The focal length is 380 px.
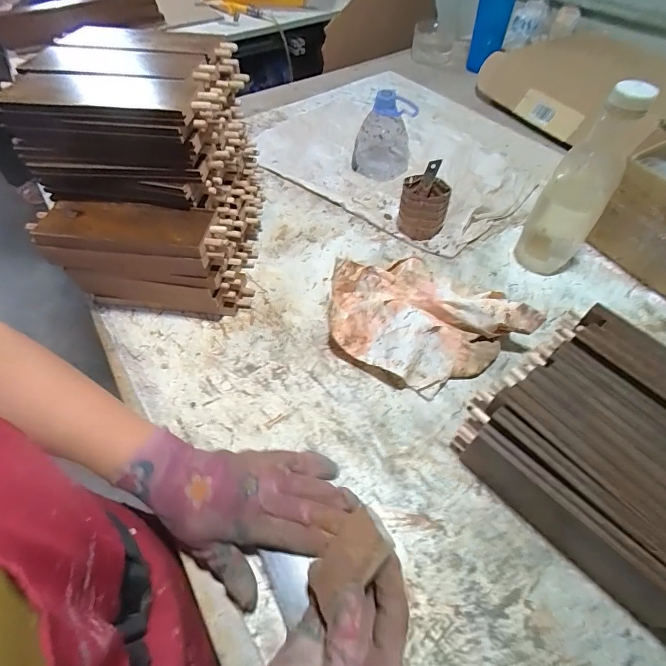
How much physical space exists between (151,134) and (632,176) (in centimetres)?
56.2

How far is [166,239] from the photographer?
40.9 centimetres

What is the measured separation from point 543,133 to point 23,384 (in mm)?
906

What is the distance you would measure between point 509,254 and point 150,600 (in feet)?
1.853

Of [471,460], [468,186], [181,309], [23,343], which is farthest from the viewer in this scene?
[468,186]

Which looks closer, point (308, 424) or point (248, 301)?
point (308, 424)

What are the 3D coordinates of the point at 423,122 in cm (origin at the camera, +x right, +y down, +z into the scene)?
(18.2, -42.5, 77.6)

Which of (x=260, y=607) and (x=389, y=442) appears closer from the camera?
(x=260, y=607)

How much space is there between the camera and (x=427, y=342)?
433mm

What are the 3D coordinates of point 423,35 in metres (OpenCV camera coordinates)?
(0.232, -0.766, 0.989)

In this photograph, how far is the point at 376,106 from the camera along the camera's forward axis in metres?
0.609

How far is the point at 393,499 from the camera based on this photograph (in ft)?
1.194

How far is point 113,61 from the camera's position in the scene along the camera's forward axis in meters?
1.818

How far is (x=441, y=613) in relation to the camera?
0.312 meters

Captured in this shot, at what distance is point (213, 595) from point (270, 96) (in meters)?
1.021

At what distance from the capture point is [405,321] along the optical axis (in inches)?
17.35

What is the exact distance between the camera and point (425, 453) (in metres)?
0.390

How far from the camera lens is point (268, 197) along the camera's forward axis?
66.2 cm

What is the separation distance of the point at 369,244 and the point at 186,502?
425 mm

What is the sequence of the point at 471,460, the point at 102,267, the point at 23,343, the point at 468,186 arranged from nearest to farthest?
the point at 23,343
the point at 471,460
the point at 102,267
the point at 468,186

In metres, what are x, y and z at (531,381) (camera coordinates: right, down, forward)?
(0.190, 0.047, 0.368)

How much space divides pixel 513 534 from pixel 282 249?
0.456 metres

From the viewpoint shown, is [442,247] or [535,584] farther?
[442,247]
